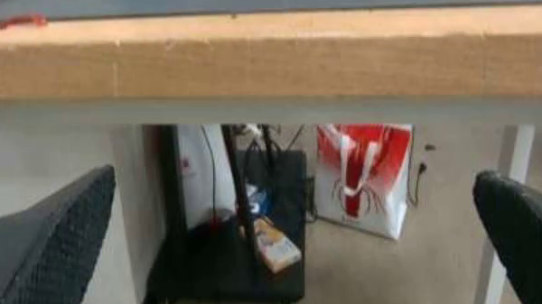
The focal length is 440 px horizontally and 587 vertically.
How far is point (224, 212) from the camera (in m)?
1.228
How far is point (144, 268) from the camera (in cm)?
111.3
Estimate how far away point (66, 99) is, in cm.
18.6
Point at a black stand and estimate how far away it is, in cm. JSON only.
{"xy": [210, 262], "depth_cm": 117.2}
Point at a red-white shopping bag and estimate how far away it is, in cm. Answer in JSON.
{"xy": [360, 180], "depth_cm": 130.1}
